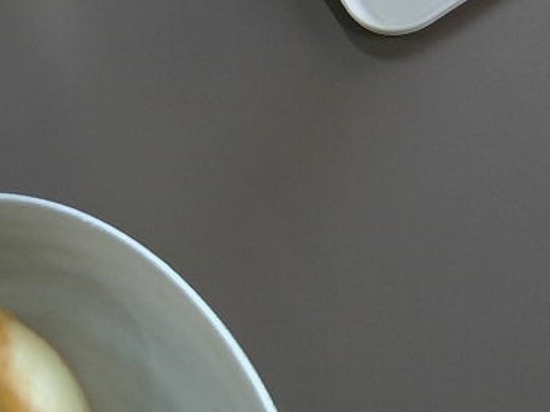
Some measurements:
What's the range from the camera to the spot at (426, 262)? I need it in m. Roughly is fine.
0.36
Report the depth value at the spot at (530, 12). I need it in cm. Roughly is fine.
38
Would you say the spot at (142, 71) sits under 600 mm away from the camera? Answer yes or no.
Yes
